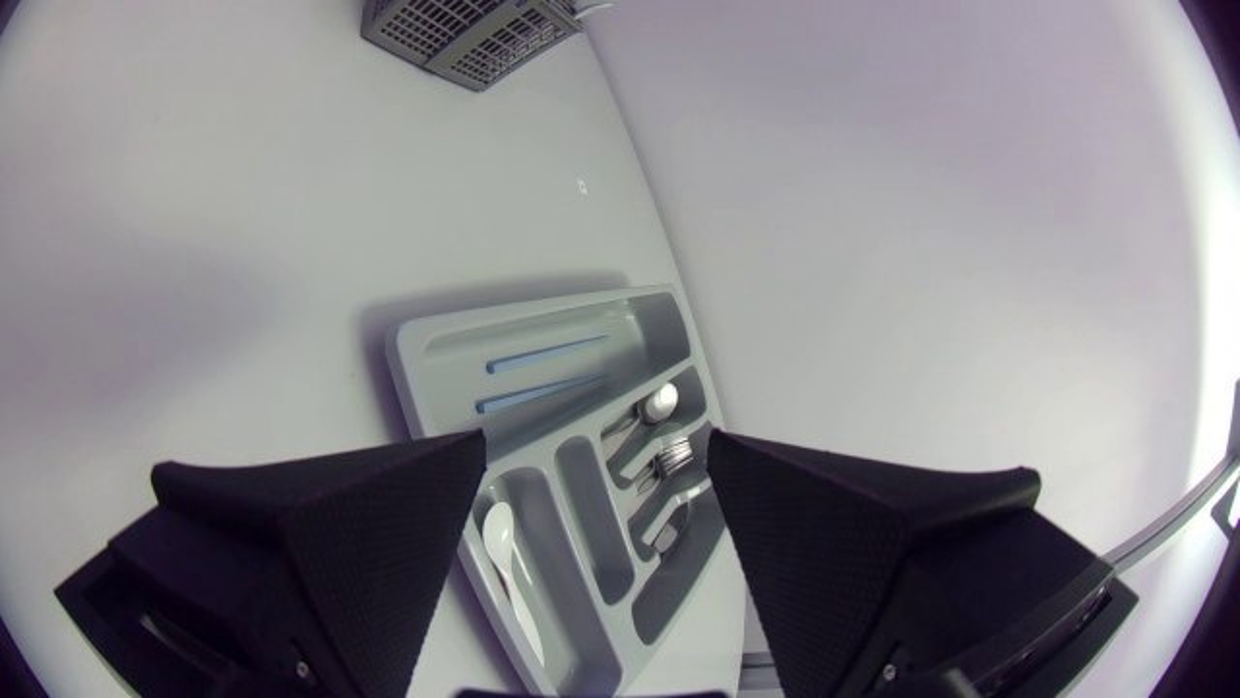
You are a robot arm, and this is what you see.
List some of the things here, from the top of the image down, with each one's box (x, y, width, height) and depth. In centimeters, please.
gray plastic basket: [362, 0, 219, 91], 28.8 cm
gray cutlery tray: [388, 287, 337, 407], 28.8 cm
white plastic spoon: [482, 502, 62, 163], 24.2 cm

